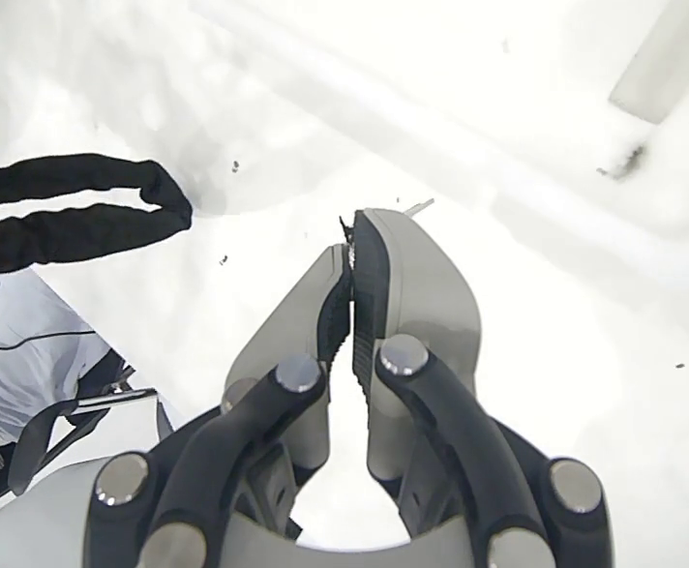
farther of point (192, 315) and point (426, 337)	Point (192, 315).
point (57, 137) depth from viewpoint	45.9 centimeters.
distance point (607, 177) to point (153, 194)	29.3 centimeters.
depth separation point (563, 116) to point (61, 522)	33.3 centimeters.
